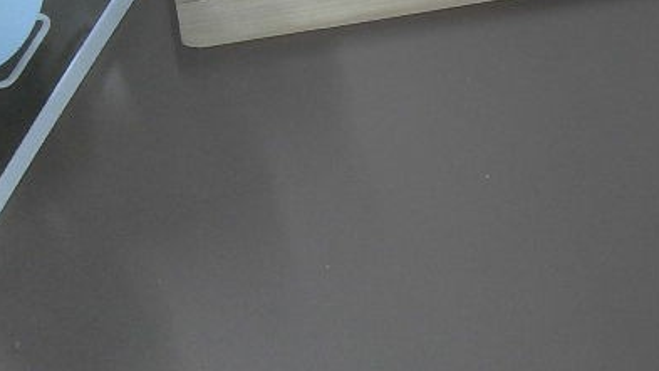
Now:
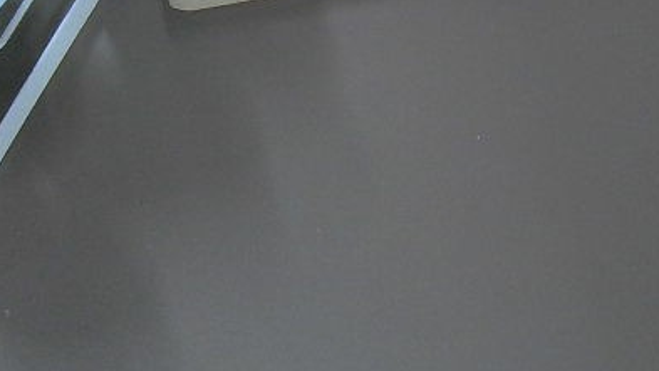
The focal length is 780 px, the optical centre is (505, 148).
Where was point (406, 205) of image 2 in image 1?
[415, 243]
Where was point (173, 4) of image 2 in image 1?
[185, 41]
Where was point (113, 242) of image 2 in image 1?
[123, 275]
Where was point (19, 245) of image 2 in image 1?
[29, 277]
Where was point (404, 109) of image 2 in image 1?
[414, 148]
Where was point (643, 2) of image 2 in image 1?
[653, 45]
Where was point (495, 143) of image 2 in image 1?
[504, 183]
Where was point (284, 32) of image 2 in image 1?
[295, 70]
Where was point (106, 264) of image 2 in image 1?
[116, 297]
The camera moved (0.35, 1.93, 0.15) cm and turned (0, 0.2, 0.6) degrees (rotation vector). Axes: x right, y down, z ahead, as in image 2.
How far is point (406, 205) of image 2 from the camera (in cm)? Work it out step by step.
Match in image 1: (415, 243)
Lens distortion: small
Corrected for the turn = (415, 243) rotated by (0, -0.2, -0.6) degrees = (413, 244)
Parallax in y = 244 - 205 = 39 px
Pixels from centre = 244 - 148 = 96 px
Depth = (focal length · move down - pixels from centre · move ahead) / parallax = (780 · 1.93 - 96 · 0.15) / 39 = (1505.4 - 14.4) / 39 = 1491 / 39 = 38.2 cm
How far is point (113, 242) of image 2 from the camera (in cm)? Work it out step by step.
Match in image 1: (123, 275)
Lens distortion: small
Corrected for the turn = (123, 275) rotated by (0, -0.2, -0.6) degrees = (121, 279)
Parallax in y = 279 - 242 = 37 px
Pixels from centre = 279 - 148 = 131 px
Depth = (focal length · move down - pixels from centre · move ahead) / parallax = (780 · 1.93 - 131 · 0.15) / 37 = (1505.4 - 19.65) / 37 = 1485.75 / 37 = 40.2 cm
